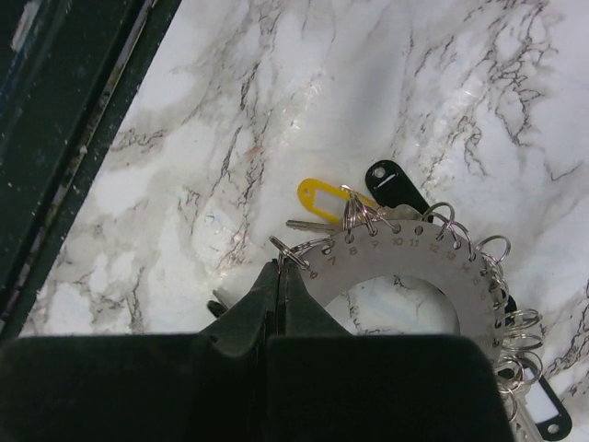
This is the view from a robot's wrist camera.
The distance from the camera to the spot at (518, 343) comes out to 7.7 inches.
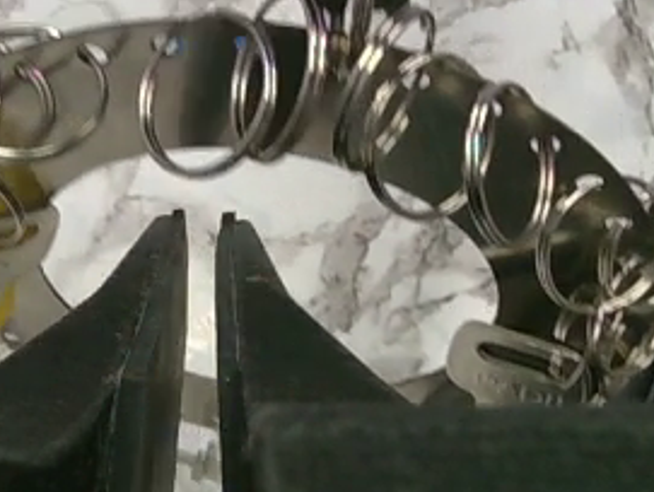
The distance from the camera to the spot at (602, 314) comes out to 6.0 inches.
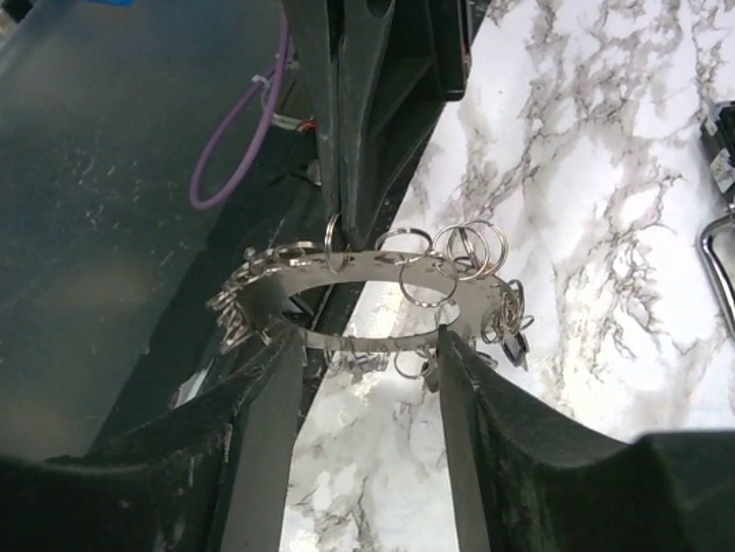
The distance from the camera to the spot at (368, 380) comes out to 16.5 inches.
